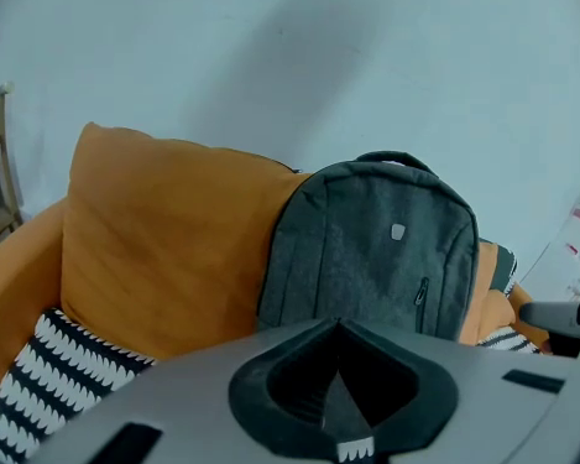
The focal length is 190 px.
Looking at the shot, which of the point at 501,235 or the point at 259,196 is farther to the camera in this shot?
the point at 501,235

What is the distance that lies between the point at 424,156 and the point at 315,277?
1.335ft

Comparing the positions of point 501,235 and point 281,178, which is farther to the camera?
point 501,235

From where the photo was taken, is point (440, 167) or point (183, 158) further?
point (440, 167)

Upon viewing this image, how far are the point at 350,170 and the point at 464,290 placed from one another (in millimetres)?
267

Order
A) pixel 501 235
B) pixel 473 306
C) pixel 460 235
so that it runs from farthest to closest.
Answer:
pixel 501 235 > pixel 473 306 > pixel 460 235

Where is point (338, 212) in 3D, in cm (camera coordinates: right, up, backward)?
(6.6, 2.8, -25.2)

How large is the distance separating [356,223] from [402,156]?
0.136m

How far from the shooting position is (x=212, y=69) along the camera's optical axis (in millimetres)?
310

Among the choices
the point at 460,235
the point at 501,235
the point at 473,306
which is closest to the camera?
the point at 460,235

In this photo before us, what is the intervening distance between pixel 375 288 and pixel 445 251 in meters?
0.134

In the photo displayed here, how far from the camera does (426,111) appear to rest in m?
0.312

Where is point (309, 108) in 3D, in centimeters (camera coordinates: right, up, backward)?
(3.1, 25.6, -34.3)

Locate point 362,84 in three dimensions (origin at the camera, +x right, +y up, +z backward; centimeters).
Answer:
(13.8, 31.2, -30.7)

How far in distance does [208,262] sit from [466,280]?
0.393 m

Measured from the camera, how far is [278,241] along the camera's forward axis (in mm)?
241

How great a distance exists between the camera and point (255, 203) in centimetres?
26.7

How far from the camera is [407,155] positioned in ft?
0.801

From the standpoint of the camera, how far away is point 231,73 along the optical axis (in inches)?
12.37

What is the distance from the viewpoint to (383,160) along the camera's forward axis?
0.252 meters

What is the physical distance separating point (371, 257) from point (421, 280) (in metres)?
0.096

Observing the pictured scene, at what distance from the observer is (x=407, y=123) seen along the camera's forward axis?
333 mm

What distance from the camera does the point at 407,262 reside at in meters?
0.244
